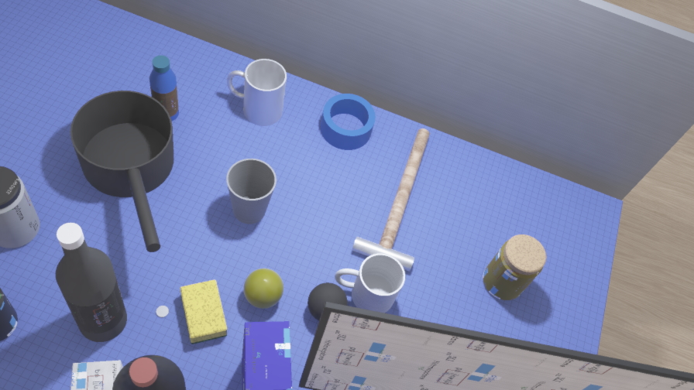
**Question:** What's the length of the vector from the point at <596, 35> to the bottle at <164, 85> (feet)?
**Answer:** About 2.5 ft

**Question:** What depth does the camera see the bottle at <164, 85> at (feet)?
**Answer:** About 4.2 ft

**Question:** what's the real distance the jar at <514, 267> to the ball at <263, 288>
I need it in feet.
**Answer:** About 1.4 ft

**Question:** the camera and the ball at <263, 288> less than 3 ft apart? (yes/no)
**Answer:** No

